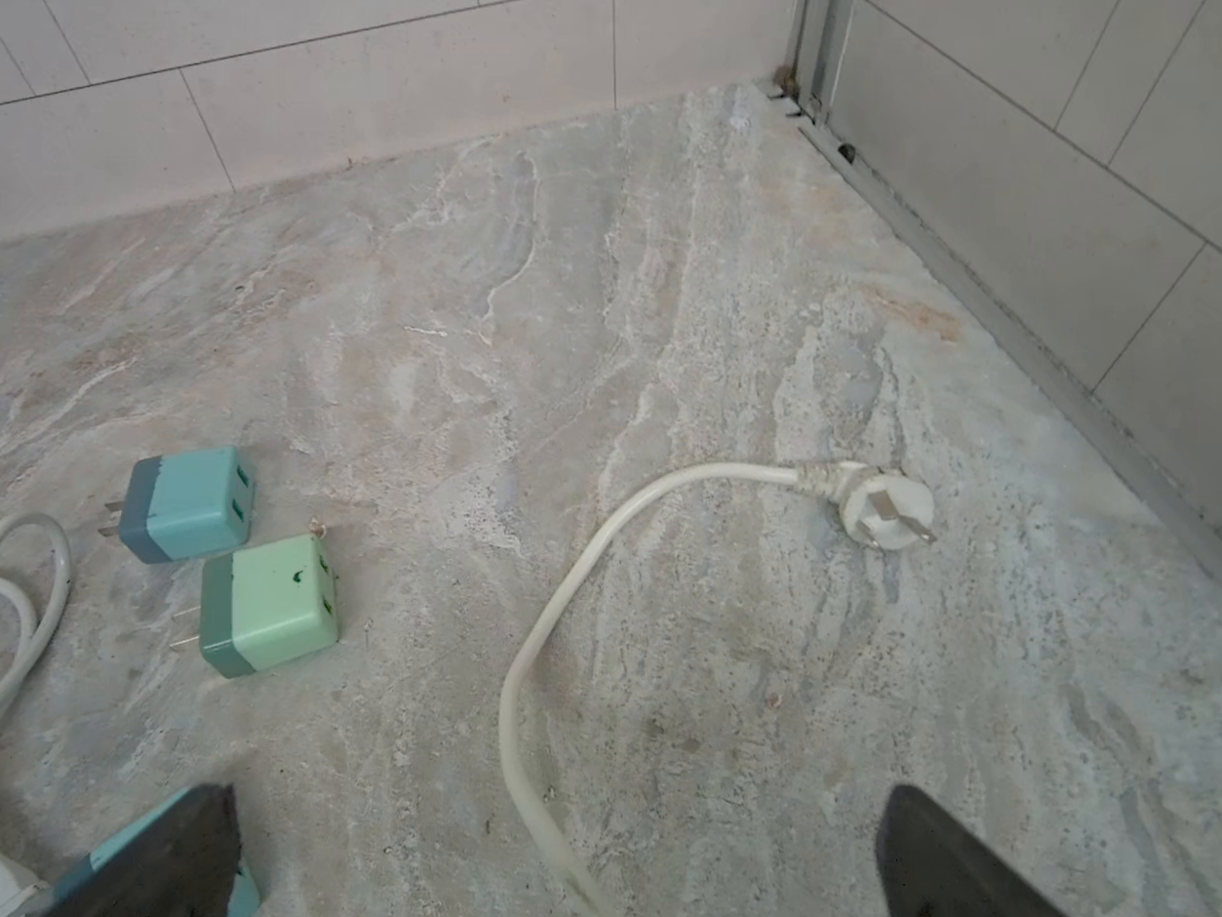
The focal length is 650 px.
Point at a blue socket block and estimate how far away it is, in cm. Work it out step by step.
Position in the image: (193, 492)
Edges: (178, 455), (193, 557)
Size in the image = sqrt((193 - 178)^2 + (557 - 455)^2) = 103 px
True size: about 4.3 cm
Distance from the camera = focal length * true size / size in the image = 650 * 4.3 / 103 = 27.1 cm
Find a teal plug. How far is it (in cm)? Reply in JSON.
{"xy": [264, 617], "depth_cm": 24.5}
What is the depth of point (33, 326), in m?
0.412
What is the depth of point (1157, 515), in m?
0.263
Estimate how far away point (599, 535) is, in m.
0.270
